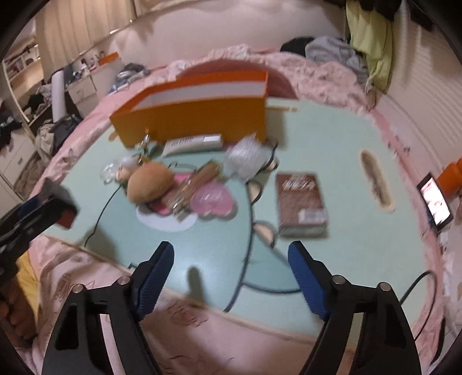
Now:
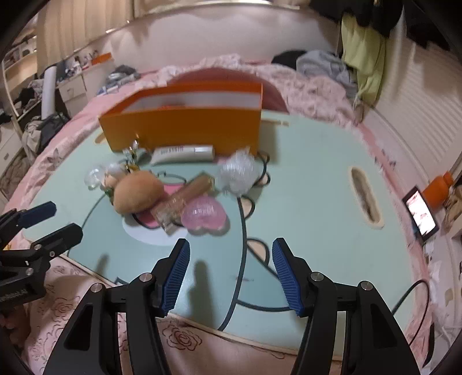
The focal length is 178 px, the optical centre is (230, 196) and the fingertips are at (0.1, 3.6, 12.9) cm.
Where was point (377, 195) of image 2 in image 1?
[388, 179]
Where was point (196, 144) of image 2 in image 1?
[205, 134]
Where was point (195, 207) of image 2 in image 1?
[205, 193]
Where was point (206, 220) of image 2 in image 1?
[215, 205]
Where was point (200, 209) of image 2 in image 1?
[209, 195]
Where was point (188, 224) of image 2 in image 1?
[198, 209]
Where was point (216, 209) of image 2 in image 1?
[224, 194]
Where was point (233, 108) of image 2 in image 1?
[237, 98]
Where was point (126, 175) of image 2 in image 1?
[138, 168]
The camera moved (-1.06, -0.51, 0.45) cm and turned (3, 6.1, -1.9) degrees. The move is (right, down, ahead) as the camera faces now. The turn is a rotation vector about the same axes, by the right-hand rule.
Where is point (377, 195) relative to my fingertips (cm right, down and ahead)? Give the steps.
Match in image 1: (388, 179)
Lens distortion: too large to triangulate
Estimated depth ≈ 18.0 cm
Right of the camera ≈ 19.9 cm
Down from the camera ≈ 0.0 cm
From the fingertips = (right, down, depth) - fingertips = (19.9, 0.0, 18.0) - (0.1, 3.6, 12.9) = (19.8, -3.6, 5.1) cm
Between the fingers? no
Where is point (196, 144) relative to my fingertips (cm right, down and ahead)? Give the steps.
Match in image 1: (205, 134)
Lens distortion: small
Corrected for the turn = (205, 134) rotated by (-3, -6.1, 1.9) degrees = (188, 142)
Shift in x = 188 - 196 = -8 px, too small to triangulate
Estimated depth ≈ 21.4 cm
Right of the camera ≈ -4.3 cm
Down from the camera ≈ -6.5 cm
From the fingertips = (right, down, depth) - fingertips = (-4.3, -6.5, 21.4) - (0.1, 3.6, 12.9) = (-4.4, -10.1, 8.5) cm
Between the fingers? no
